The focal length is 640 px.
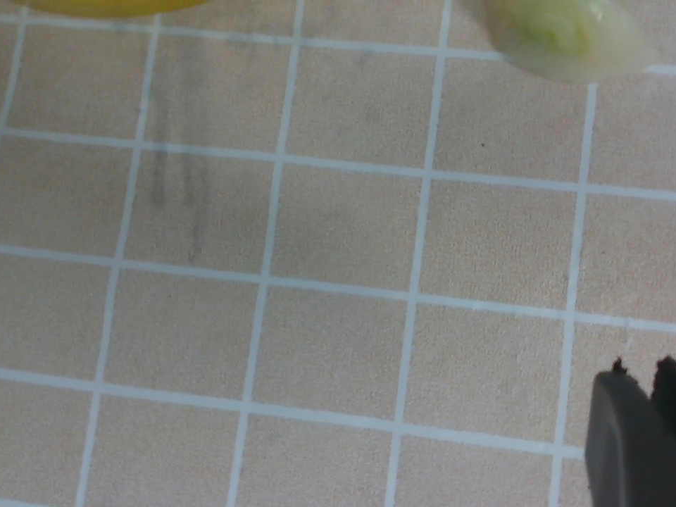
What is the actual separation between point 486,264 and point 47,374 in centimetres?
14.4

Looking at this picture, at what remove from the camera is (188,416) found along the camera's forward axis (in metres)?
0.203

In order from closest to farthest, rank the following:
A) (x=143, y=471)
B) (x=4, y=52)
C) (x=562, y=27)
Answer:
(x=562, y=27), (x=143, y=471), (x=4, y=52)

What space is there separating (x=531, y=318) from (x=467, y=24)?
0.316ft

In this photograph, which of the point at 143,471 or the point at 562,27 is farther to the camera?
the point at 143,471

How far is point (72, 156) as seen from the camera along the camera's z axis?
222 mm

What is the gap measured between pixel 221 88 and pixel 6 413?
126 millimetres

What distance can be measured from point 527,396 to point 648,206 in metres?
0.068

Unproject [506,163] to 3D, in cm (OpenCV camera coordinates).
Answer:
(5.3, -2.8, 19.7)

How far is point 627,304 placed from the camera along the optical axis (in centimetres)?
18.5

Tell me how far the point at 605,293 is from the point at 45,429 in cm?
18.0

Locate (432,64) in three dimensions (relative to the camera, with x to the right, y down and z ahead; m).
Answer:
(0.030, -0.061, 0.206)

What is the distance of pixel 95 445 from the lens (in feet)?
0.679

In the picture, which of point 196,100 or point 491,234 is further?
point 196,100

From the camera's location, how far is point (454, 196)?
7.82 inches

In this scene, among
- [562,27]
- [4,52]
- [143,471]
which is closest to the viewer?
[562,27]

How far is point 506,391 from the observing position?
0.616ft

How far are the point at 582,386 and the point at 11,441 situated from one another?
7.06 inches

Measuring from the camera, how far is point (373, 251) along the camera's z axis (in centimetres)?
20.1

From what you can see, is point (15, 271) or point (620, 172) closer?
point (620, 172)

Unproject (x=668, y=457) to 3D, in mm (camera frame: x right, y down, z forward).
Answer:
(41, 25, 76)

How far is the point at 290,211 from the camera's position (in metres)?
0.207

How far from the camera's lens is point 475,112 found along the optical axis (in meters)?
0.201
